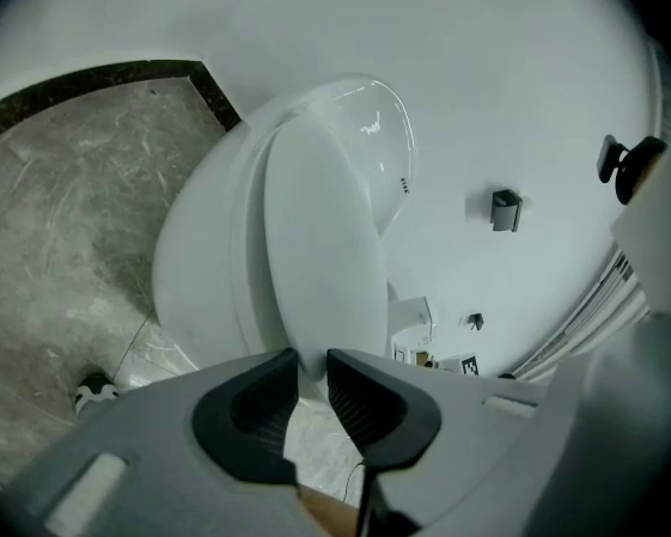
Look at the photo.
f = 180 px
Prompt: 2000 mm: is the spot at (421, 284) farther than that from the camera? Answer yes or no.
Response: No

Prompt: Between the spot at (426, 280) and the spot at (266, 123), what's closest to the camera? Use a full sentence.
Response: Between the spot at (426, 280) and the spot at (266, 123), the one closer to the camera is the spot at (266, 123).

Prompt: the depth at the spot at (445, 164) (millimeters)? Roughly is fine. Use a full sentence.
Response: In camera coordinates, the spot at (445, 164) has a depth of 645 mm.

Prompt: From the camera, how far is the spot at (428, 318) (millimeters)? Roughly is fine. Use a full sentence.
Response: The camera is separated from the spot at (428, 318) by 950 mm.

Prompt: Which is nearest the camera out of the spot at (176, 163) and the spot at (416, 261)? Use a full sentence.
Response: Comparing how far the spot at (176, 163) and the spot at (416, 261) are from the camera, the nearer is the spot at (176, 163).

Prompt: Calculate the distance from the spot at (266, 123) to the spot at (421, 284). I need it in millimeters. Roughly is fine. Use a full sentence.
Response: The vector from the spot at (266, 123) to the spot at (421, 284) has a length of 1250 mm.

